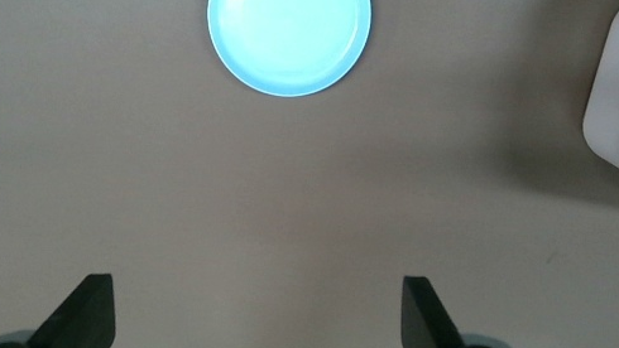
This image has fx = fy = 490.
- What is the Euclidean distance from the gripper fingertips to the blue plate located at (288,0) in centimeters? Digits only.
= 44.4
